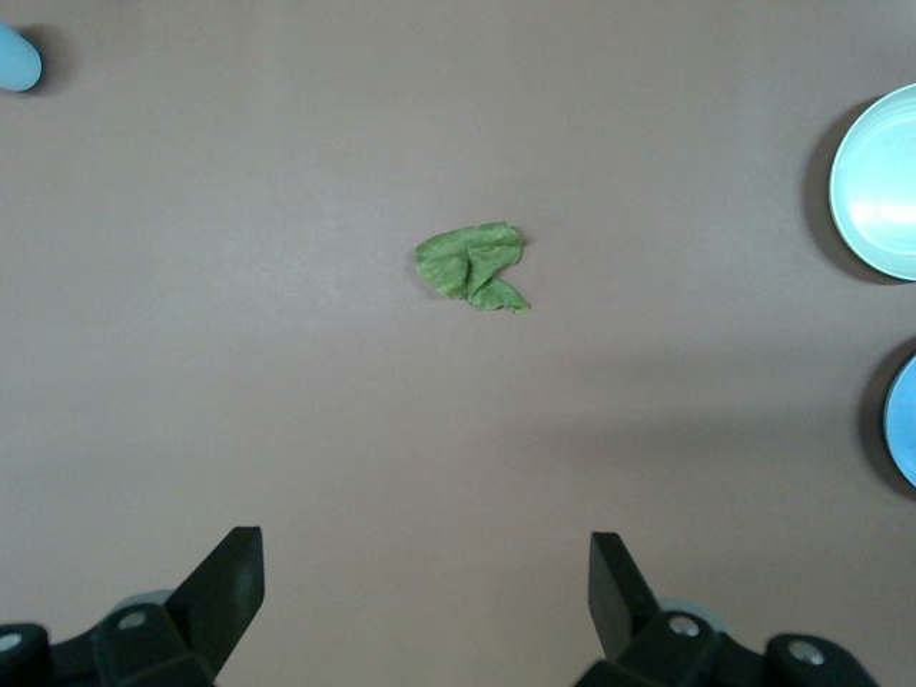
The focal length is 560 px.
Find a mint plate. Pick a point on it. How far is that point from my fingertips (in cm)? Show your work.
Where the fingertips would meet: pixel (427, 559), depth ≈ 16.4 cm
Mint plate: pixel (882, 199), depth ≈ 57.7 cm
Forward = object depth − fingertip depth = 57.7 − 16.4 = 41.3 cm
Right of the fingertips ≈ 45.1 cm
Down from the fingertips ≈ -22.0 cm
Distance = √(forward² + right² + down²) = √(41.3² + 45.1² + (-22.0)²) = 65.0 cm
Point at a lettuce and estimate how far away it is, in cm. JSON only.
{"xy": [473, 268], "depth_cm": 60.3}
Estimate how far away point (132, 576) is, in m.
0.668
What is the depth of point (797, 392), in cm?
60.7
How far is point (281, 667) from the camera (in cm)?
66.7
